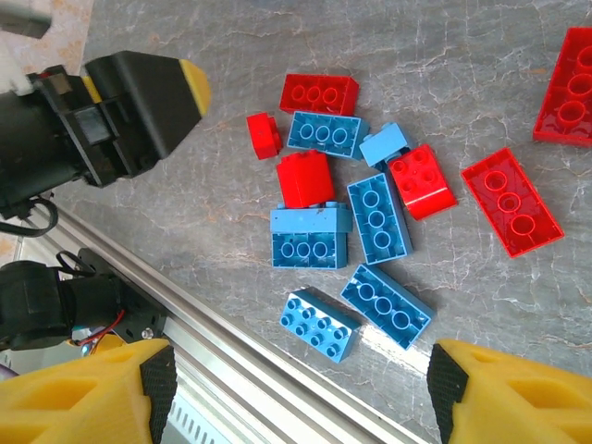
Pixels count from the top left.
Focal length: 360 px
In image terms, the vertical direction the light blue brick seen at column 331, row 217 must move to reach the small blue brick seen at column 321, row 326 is down.
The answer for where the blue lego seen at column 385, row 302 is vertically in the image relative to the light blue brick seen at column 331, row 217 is down.
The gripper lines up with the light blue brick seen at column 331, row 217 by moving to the right.
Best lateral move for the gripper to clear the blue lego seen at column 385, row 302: left.
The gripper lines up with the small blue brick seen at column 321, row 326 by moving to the right.
